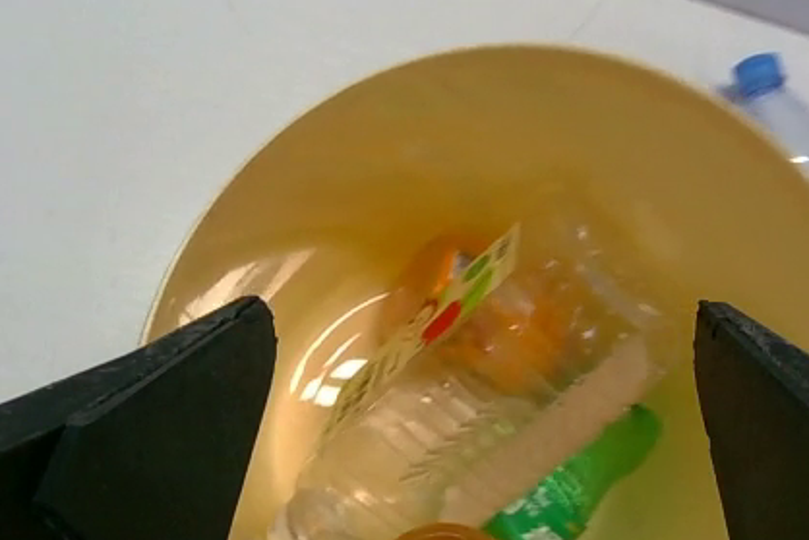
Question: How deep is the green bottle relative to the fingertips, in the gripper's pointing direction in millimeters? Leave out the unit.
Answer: 40

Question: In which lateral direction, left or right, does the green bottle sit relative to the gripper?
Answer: right

